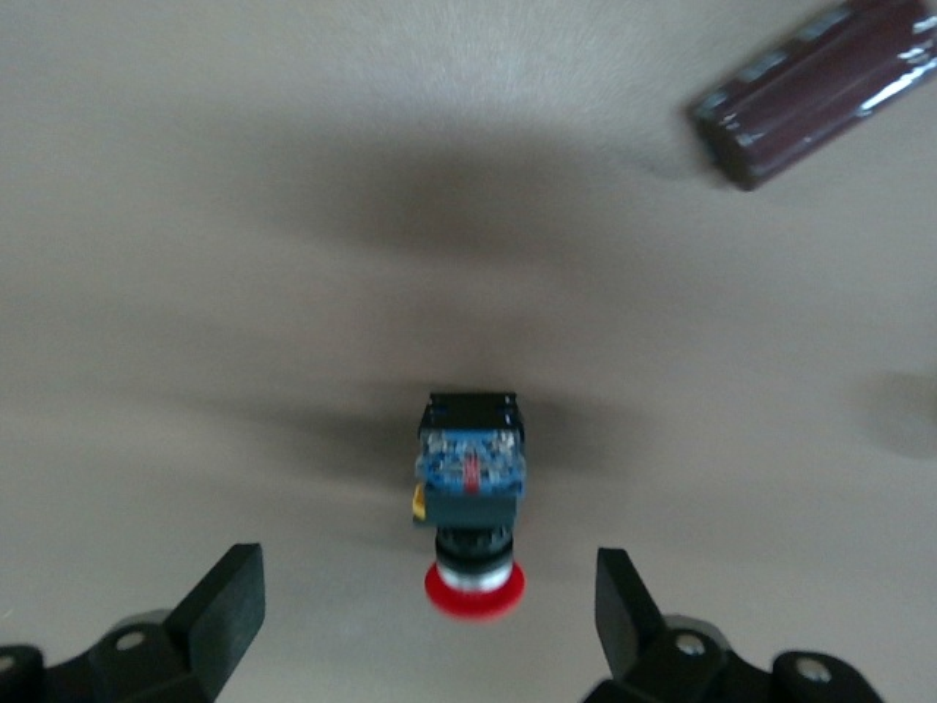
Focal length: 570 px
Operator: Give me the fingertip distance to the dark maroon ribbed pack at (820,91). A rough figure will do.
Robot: roughly 6 inches
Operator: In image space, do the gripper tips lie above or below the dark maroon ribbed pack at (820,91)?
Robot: below
